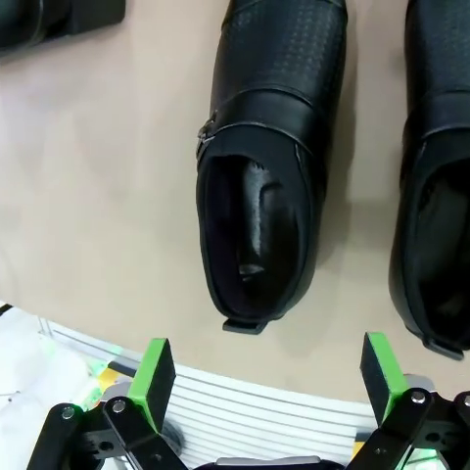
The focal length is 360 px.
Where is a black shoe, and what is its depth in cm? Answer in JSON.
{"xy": [263, 147], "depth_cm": 16.3}
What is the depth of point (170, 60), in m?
0.258
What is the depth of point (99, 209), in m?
0.338
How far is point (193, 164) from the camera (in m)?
0.286
